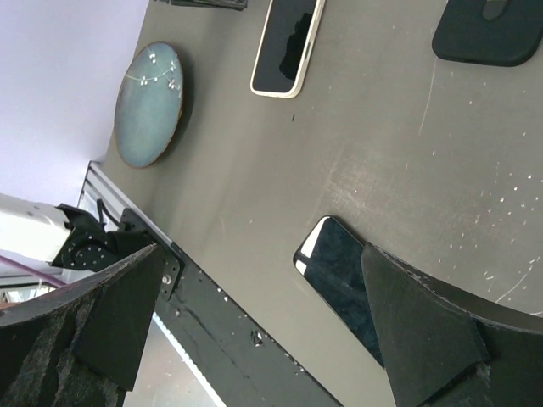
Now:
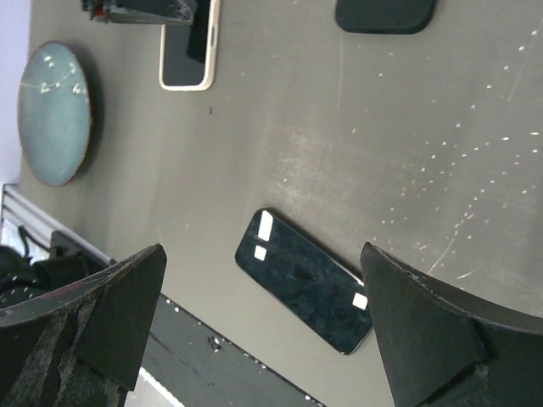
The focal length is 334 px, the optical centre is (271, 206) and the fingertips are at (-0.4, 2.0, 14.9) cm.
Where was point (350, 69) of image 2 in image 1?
[439, 95]
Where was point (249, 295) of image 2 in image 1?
[299, 297]
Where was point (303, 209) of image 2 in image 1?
[369, 222]
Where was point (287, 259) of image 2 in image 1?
[345, 268]
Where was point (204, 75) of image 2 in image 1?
[294, 84]
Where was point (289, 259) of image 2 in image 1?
[347, 268]
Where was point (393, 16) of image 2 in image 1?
[493, 48]
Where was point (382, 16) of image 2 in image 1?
[481, 47]
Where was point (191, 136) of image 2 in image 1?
[269, 139]
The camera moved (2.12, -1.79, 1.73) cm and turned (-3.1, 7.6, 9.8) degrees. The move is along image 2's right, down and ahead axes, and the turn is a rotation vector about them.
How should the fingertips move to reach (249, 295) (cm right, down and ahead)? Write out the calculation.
In image 1: (299, 297)
Lens distortion: small
With the camera's turn undone = (299, 297) rotated by (3.1, -7.6, -9.8) degrees = (268, 275)
Shift in y = 275 - 295 = -20 px
Pixels from centre = 275 - 206 = 69 px
Depth = (focal length * move down - pixels from centre * move ahead) / shift = (334 * (-1.79) - 69 * 1.73) / (-20) = (-597.86 - 119.37) / (-20) = -717.23 / (-20) = 35.9 cm
Right of the camera = (x - centre x) * depth / focal length = (249 - 271) * 35.9 / 334 = -2.4 cm
Down from the camera = (y - centre y) * depth / focal length = (295 - 206) * 35.9 / 334 = 9.6 cm
From the fingertips = (right, down, depth) - fingertips = (-2.4, 9.6, 35.9) - (-0.4, 2.0, 14.9) = (-2.0, 7.6, 21.0) cm
Between the fingers? no
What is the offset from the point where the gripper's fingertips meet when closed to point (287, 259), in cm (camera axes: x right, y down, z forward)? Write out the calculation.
In image 1: (345, 268)
Lens distortion: small
With the camera's turn undone = (345, 268) rotated by (3.1, -7.6, -9.8) degrees = (307, 239)
Shift in x = 307 - 287 = 20 px
Pixels from centre = 307 - 271 = 36 px
Depth = (focal length * move right - pixels from centre * move ahead) / shift = (334 * 2.12 - 36 * 1.73) / 20 = (708.08 - 62.28) / 20 = 645.8 / 20 = 32.3 cm
Right of the camera = (x - centre x) * depth / focal length = (287 - 271) * 32.3 / 334 = 1.5 cm
Down from the camera = (y - centre y) * depth / focal length = (259 - 206) * 32.3 / 334 = 5.1 cm
From the fingertips = (right, down, depth) - fingertips = (1.5, 5.1, 32.3) - (-0.4, 2.0, 14.9) = (1.9, 3.1, 17.4) cm
Between the fingers? no
